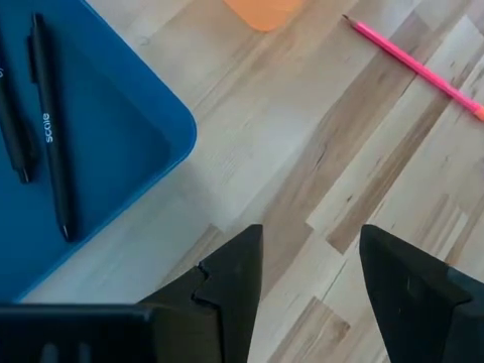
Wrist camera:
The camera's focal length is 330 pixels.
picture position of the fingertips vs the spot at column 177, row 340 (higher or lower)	higher
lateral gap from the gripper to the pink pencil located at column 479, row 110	18.1 cm to the right
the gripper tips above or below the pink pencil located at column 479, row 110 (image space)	below
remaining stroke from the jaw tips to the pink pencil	23.4 cm
